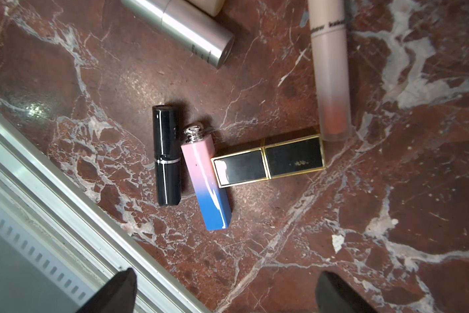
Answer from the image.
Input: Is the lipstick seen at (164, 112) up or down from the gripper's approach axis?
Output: up
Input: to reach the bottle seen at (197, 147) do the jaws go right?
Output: no
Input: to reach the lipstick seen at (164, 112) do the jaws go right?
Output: no
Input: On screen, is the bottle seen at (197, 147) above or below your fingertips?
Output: above
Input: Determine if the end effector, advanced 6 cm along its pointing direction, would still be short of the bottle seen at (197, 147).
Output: yes
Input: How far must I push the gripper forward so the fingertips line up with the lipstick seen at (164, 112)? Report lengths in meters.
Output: ~0.095 m
